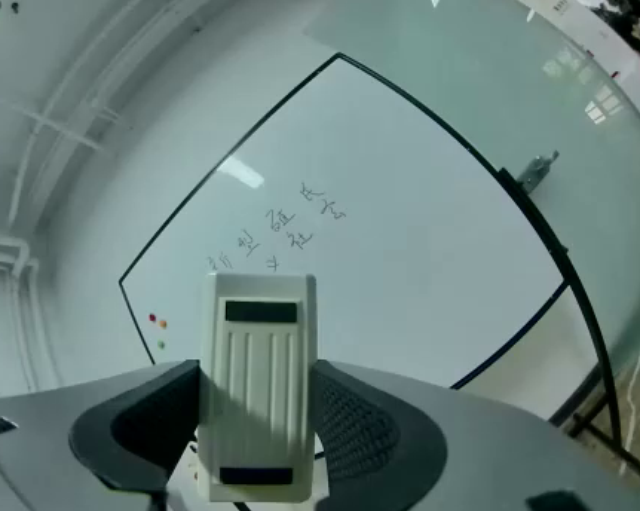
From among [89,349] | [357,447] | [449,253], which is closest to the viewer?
[357,447]

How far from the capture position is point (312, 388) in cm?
10.2

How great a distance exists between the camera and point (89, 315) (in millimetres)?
1029

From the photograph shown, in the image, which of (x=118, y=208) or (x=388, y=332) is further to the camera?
(x=118, y=208)

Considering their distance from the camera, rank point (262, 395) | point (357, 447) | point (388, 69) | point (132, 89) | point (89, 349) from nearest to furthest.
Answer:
point (357, 447), point (262, 395), point (388, 69), point (89, 349), point (132, 89)

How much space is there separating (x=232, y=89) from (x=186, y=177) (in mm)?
611

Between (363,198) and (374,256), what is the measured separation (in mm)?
142

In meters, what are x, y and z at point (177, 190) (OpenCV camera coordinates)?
(-0.763, -0.360, 1.021)

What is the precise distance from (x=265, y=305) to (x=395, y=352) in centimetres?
49.2

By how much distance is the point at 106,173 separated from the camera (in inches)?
46.27

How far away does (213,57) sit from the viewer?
3.788ft

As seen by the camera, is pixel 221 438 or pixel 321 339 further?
pixel 321 339

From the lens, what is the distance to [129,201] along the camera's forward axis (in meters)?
1.083

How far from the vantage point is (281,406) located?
0.314ft

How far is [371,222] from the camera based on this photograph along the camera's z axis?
538 mm

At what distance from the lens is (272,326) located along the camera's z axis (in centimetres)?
10.3

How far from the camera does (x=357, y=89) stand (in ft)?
1.857

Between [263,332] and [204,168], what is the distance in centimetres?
117.6

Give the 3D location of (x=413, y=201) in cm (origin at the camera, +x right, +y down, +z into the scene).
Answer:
(22.4, -12.5, 52.5)

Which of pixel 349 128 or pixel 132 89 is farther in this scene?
pixel 132 89

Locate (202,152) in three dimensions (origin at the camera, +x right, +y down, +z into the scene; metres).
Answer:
(-0.615, -0.572, 1.027)

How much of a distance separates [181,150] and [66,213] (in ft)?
5.426

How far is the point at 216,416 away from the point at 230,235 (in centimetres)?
57.1
